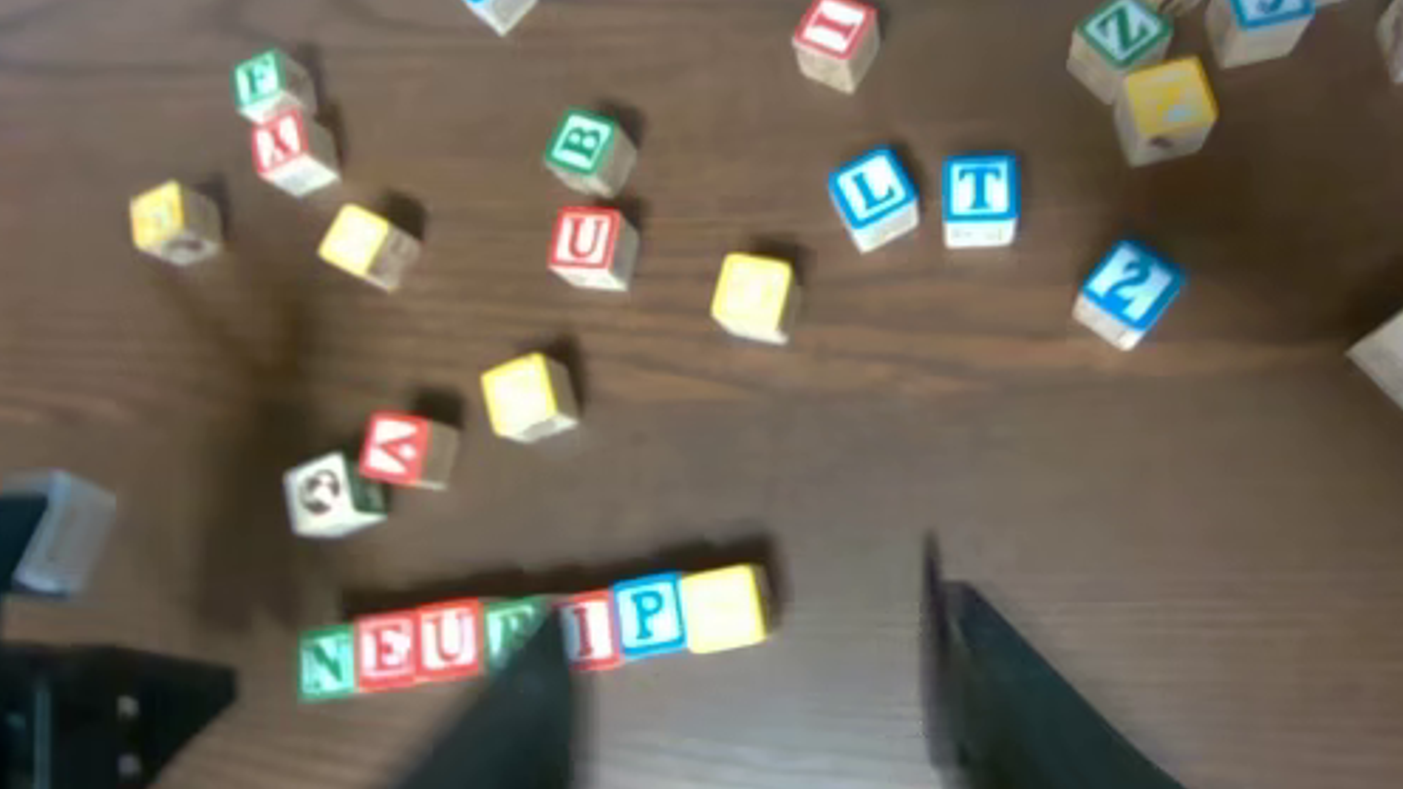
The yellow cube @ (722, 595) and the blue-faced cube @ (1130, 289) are 0.204 metres apart.
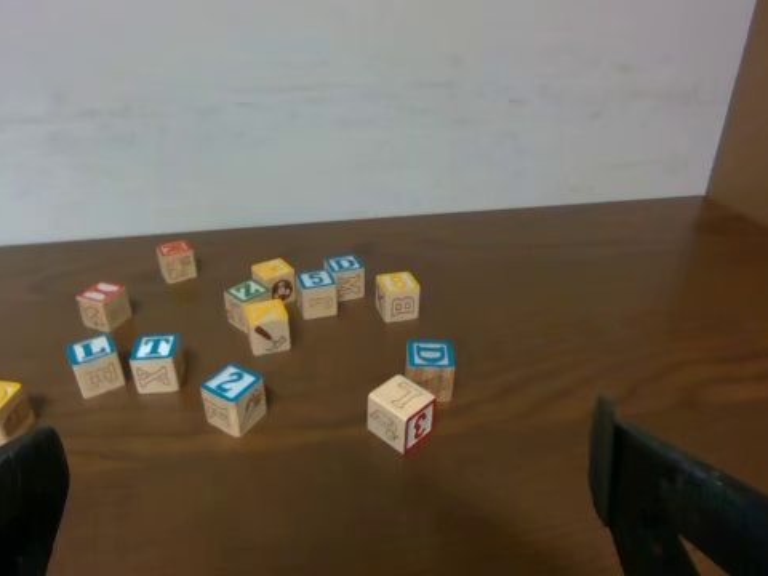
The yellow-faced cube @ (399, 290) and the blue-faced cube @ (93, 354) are 0.236 metres apart.
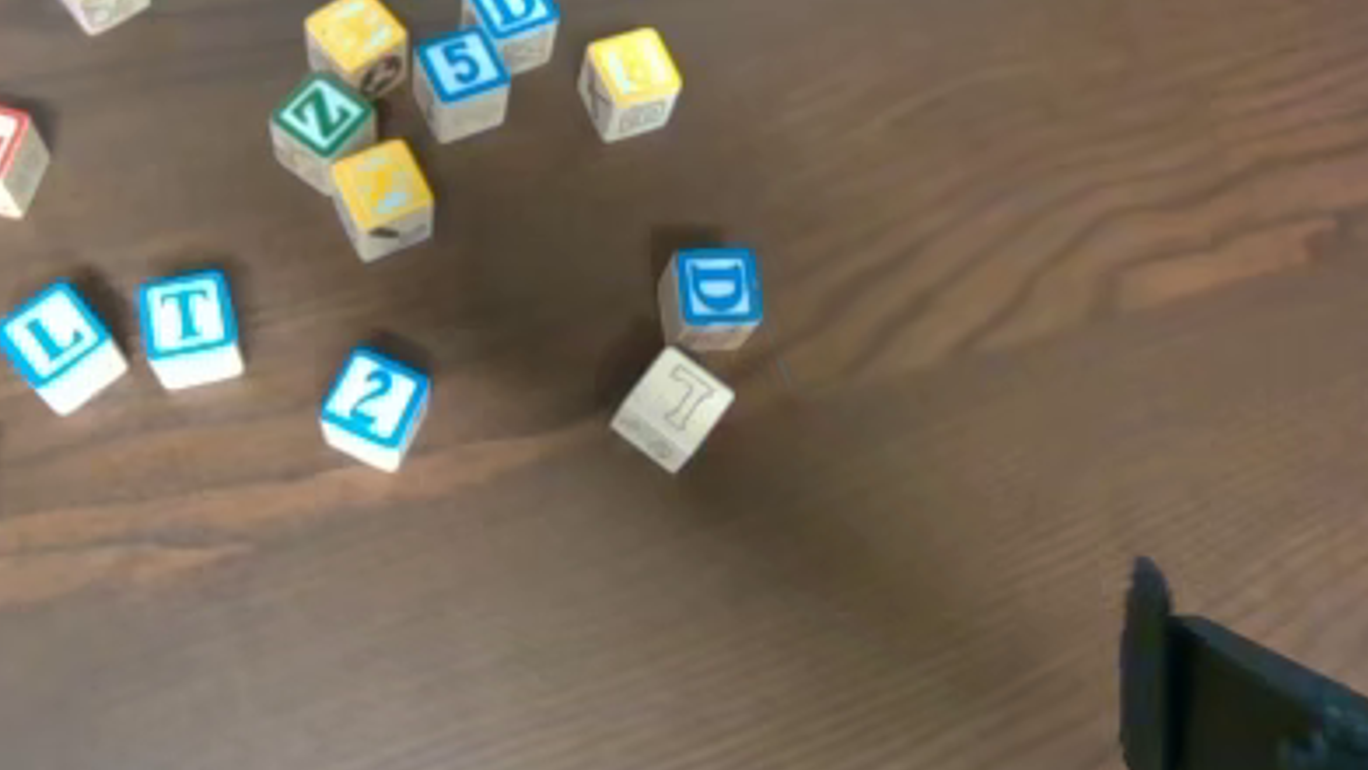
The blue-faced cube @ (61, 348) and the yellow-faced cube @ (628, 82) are 0.236 metres apart.
